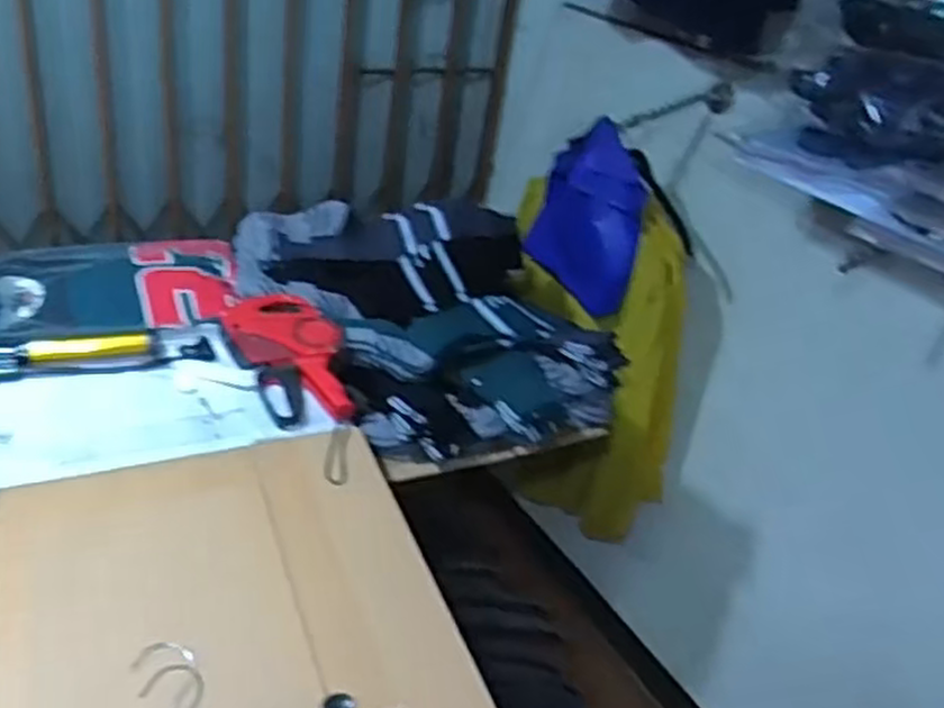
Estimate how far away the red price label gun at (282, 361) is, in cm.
101.9
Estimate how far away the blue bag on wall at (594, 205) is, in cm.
154.5
